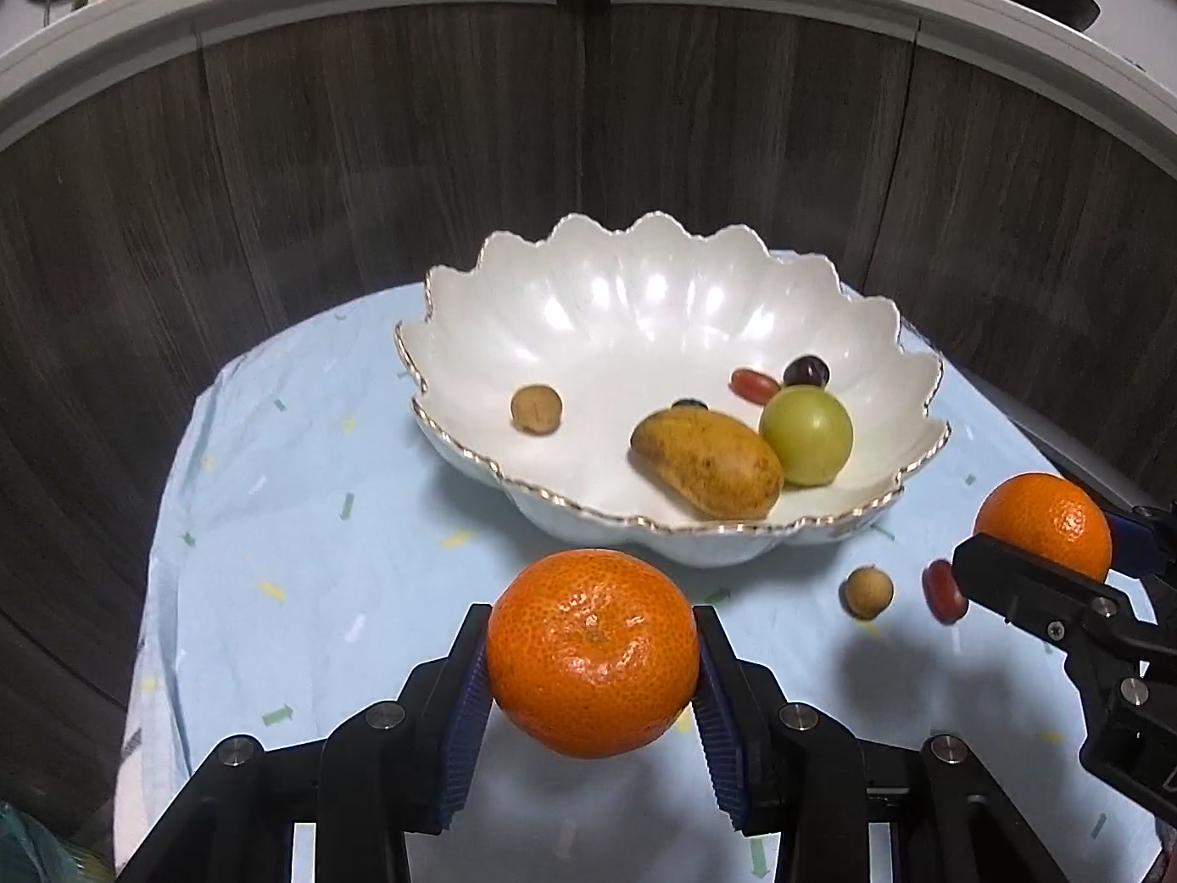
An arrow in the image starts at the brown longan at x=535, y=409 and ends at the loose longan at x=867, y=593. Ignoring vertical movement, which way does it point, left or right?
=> right
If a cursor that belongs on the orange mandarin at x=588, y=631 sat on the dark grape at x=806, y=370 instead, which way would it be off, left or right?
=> right
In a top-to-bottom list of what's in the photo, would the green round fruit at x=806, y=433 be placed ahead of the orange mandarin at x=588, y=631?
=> yes
